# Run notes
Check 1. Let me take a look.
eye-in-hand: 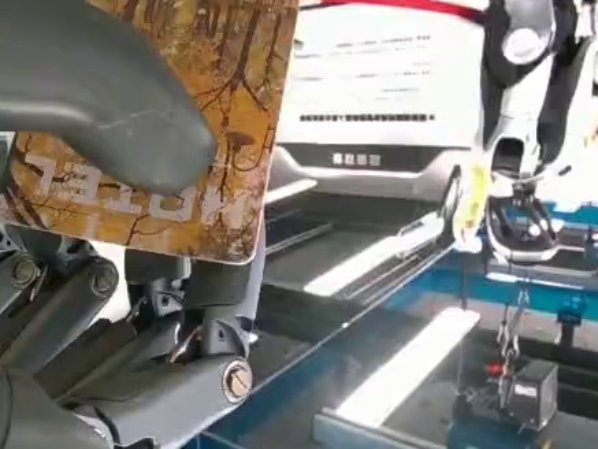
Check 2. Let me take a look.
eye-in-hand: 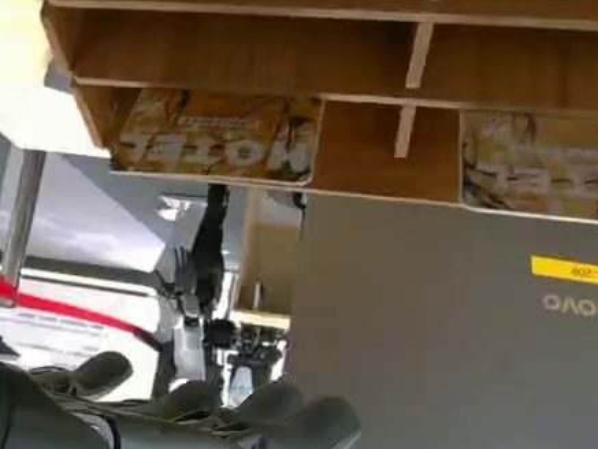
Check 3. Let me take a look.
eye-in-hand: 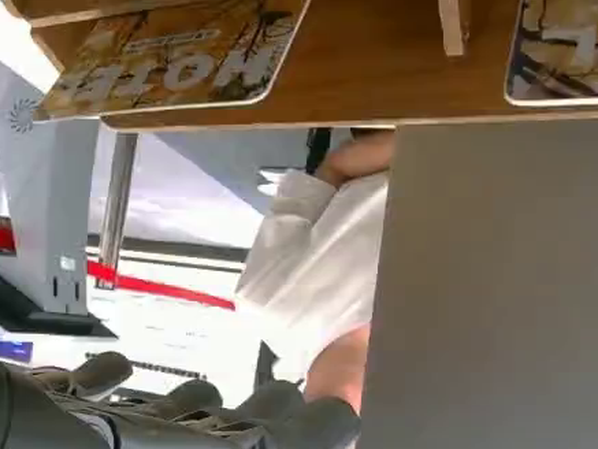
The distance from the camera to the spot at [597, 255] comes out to 0.30 m.
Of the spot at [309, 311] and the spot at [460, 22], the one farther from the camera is the spot at [309, 311].
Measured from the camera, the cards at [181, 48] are 0.13 m away.
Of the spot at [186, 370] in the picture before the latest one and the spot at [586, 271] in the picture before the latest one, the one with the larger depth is the spot at [186, 370] in the picture before the latest one.
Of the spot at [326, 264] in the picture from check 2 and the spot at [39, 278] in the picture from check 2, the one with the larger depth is the spot at [39, 278] in the picture from check 2.
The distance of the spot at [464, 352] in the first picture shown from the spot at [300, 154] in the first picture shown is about 3.86 m.
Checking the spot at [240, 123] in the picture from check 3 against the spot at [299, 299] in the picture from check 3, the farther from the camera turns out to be the spot at [299, 299] in the picture from check 3.
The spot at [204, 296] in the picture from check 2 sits 2.06 m from the camera.
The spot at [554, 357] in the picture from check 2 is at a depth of 0.38 m.
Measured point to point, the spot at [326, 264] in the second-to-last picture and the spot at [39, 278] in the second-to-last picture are 6.21 m apart.
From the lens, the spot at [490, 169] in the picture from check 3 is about 0.32 m away.
